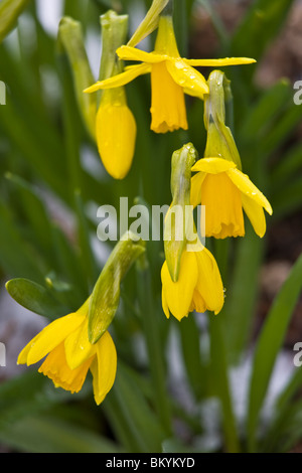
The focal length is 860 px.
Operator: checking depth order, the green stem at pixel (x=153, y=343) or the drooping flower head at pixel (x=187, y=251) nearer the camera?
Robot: The drooping flower head
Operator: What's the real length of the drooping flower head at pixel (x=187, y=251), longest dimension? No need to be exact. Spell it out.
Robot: Five centimetres
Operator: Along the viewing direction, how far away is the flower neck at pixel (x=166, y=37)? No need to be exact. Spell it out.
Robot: Thirty-one centimetres
